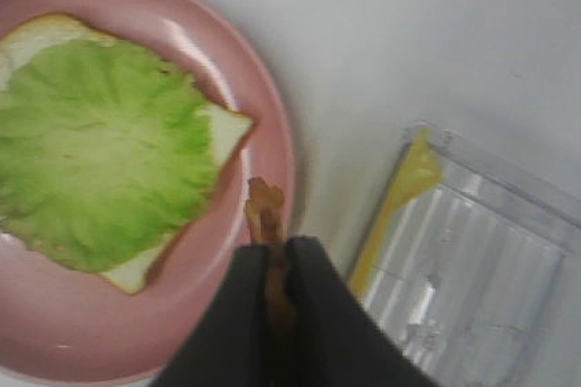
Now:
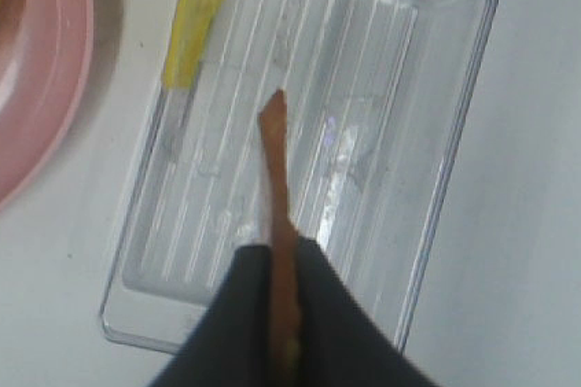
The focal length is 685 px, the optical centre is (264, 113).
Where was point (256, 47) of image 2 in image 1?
[412, 261]
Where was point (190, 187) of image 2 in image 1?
hidden
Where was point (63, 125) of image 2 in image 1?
hidden
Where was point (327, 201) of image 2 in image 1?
out of view
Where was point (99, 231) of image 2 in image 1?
out of view
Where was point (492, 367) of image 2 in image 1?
out of view
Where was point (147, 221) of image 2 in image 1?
out of view
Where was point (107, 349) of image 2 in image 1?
out of view
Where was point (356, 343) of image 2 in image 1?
on the gripper
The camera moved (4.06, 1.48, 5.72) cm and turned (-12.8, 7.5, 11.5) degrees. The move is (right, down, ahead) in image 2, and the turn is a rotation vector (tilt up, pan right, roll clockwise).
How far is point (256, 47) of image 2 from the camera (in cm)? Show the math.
Same point in image 1: (412, 261)
Lens distortion: small
Corrected for the turn = (412, 261) rotated by (12.8, -7.5, -11.5) degrees = (329, 83)
Shift in x = 329 - 256 = 73 px
Pixels from centre = 329 - 264 = 65 px
Depth = (focal length * move right - pixels from centre * move ahead) / shift = (685 * 4.06 - 65 * 5.72) / 73 = (2781.1 - 371.8) / 73 = 2409.3 / 73 = 33.0 cm
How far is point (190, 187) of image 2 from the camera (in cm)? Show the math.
Same point in image 1: hidden, so can't triangulate
Depth by eye: about 33.3 cm
